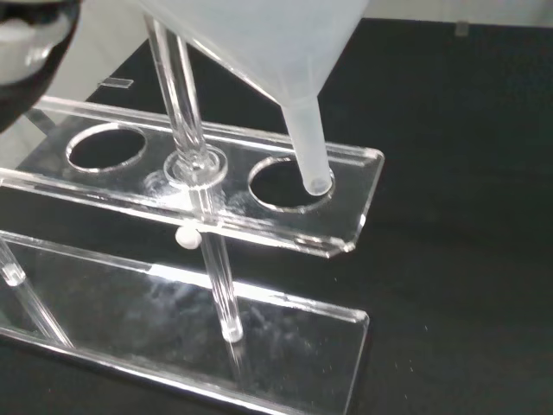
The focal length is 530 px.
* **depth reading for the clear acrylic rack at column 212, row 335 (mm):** 420
